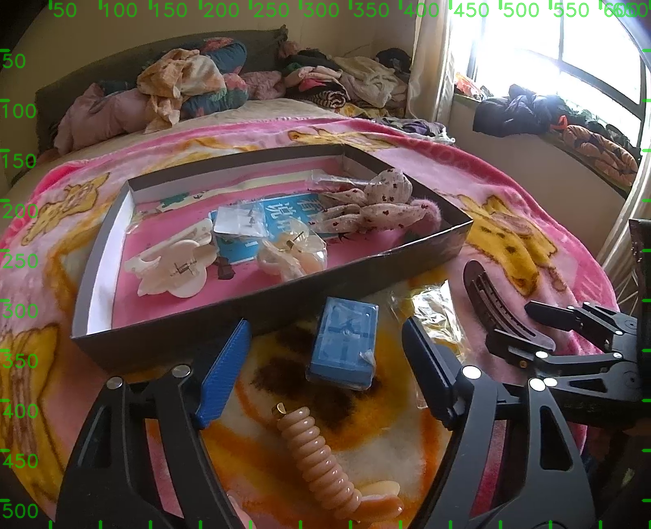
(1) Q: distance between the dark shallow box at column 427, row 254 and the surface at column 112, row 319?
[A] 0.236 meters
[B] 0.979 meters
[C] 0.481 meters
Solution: A
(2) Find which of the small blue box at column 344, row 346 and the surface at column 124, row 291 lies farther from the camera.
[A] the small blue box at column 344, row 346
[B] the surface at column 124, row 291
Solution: B
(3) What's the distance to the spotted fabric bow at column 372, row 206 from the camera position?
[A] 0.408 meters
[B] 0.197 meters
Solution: B
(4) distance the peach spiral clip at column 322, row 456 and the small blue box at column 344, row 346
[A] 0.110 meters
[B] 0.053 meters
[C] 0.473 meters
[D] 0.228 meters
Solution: B
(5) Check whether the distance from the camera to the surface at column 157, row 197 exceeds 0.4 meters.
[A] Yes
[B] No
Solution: B
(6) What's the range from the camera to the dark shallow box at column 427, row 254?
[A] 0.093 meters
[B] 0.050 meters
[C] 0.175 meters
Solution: C
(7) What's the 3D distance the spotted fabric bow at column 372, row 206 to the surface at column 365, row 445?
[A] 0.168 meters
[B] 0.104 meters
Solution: A
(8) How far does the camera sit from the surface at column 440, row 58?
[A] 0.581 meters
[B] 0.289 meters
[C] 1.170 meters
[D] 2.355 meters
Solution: C
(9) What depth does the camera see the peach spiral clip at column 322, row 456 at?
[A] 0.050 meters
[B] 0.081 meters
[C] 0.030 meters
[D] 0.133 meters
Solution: B
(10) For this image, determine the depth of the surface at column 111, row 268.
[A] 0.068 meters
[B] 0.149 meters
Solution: B
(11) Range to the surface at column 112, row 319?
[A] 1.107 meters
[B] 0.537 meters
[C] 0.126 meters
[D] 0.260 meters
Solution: C
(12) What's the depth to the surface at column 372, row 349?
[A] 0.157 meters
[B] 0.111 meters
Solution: B
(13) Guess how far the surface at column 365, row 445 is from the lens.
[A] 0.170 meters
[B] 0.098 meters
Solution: B
